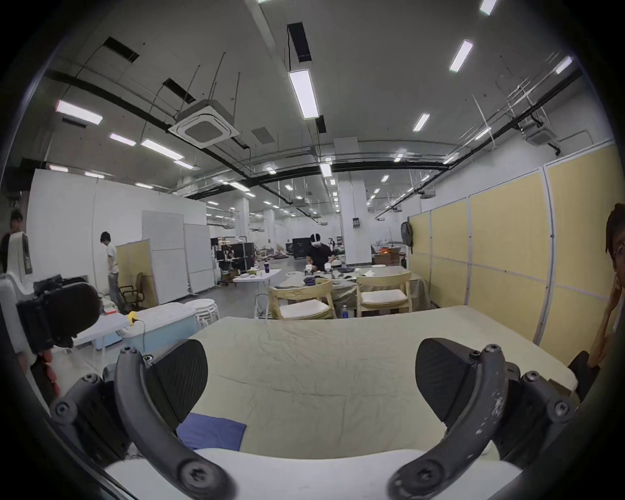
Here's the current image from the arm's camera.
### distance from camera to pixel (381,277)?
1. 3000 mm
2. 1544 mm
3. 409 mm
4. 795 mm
2

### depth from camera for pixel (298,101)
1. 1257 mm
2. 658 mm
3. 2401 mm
3

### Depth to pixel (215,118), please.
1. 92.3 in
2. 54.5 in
1

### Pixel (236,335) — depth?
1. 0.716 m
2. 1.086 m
2

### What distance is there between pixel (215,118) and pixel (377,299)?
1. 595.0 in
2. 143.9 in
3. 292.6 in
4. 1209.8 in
2

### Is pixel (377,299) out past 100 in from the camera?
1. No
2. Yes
1

